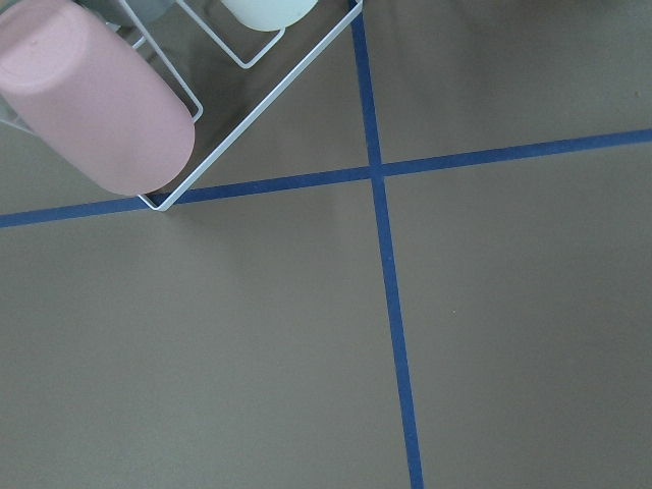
Of pixel (151, 121) and pixel (615, 56), the one farther from the camera is pixel (615, 56).
Pixel (599, 138) sits 36.1 cm from the camera.
The distance between the lens and pixel (502, 332) is 36.2 cm.
Pixel (523, 109) lies at roughly 36.2 cm from the camera.
From the lens, pixel (483, 63) is about 36.4 cm away.
The segment joining pixel (523, 109) and pixel (151, 121) has a length of 26.9 cm.
